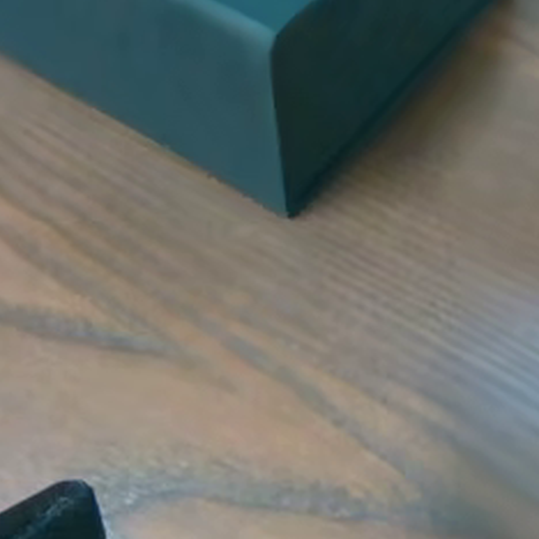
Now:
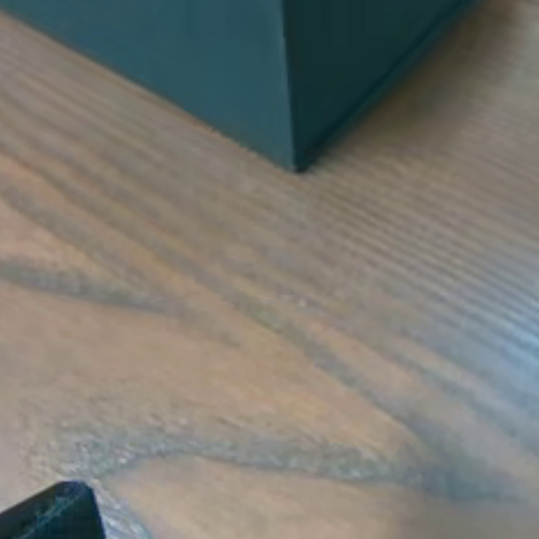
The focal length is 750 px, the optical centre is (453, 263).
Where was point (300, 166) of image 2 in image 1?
[292, 212]
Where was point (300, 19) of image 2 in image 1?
[289, 84]
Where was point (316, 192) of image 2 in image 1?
[307, 236]
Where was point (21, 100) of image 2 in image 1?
[26, 148]
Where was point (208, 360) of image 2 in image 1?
[206, 404]
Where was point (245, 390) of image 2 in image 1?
[240, 432]
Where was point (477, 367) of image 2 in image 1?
[459, 407]
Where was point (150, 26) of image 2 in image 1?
[148, 83]
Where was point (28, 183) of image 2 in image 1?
[34, 231]
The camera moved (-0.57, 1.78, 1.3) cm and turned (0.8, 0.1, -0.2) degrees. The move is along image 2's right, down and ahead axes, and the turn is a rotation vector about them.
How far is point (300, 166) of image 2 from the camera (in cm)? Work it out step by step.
Same point in image 1: (292, 212)
Lens distortion: small
With the camera's turn undone = (292, 212) rotated by (-0.8, -0.1, 0.2) degrees = (291, 222)
Parallax in y = 222 - 166 = 56 px
Pixels from centre = 222 - 263 = -41 px
Depth = (focal length * move down - pixels from centre * move ahead) / parallax = (750 * 1.78 - (-41) * 1.3) / 56 = (1335 - (-53.3)) / 56 = 1388.3 / 56 = 24.8 cm
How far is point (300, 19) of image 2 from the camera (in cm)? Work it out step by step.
Same point in image 1: (289, 84)
Lens distortion: small
With the camera's turn undone = (289, 84) rotated by (-0.8, -0.1, 0.2) degrees = (289, 94)
Parallax in y = 94 - 19 = 75 px
Pixels from centre = 94 - 263 = -169 px
Depth = (focal length * move down - pixels from centre * move ahead) / parallax = (750 * 1.78 - (-169) * 1.3) / 75 = (1335 - (-219.7)) / 75 = 1554.7 / 75 = 20.7 cm
